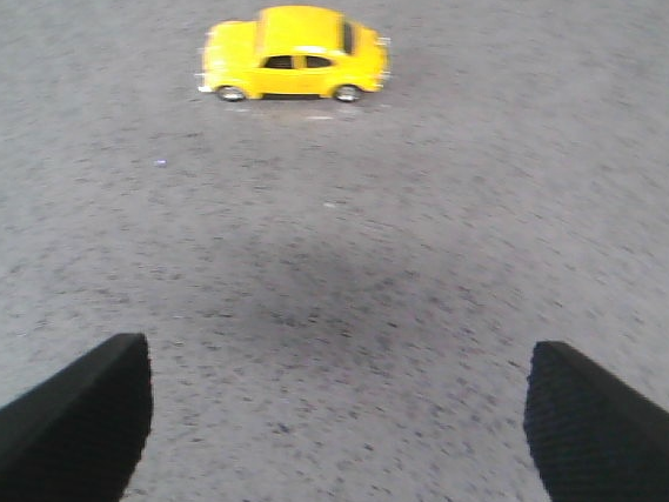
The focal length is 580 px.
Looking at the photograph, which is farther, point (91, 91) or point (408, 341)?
point (91, 91)

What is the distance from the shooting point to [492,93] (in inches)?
13.39

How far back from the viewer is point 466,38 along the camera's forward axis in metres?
0.357

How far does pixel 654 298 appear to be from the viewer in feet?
0.940

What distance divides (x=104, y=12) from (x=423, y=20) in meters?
0.209

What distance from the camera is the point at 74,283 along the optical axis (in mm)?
307

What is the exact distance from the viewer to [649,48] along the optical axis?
1.136 ft

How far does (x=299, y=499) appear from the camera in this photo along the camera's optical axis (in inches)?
10.25

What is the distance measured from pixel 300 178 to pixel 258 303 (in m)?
0.076

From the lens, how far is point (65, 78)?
1.188ft

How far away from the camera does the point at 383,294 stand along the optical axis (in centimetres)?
29.5

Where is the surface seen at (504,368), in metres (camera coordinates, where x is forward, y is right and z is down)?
(0.277, 0.081, 0.056)

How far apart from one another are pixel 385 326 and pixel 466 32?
0.196 meters

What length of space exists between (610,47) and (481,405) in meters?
0.231

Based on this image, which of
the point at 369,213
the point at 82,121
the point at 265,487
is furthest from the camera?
the point at 82,121

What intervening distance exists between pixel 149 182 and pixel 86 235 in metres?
0.044

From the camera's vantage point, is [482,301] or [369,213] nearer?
[482,301]

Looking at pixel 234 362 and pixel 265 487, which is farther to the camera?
pixel 234 362

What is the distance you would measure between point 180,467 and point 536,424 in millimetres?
201

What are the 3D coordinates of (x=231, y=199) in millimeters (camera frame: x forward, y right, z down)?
(322, -58, -29)

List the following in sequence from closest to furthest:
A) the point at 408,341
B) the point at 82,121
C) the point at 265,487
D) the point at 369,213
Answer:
the point at 265,487, the point at 408,341, the point at 369,213, the point at 82,121

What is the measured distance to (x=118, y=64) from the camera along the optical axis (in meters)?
0.365

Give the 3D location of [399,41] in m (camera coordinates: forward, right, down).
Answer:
(0.360, 0.040, -0.131)
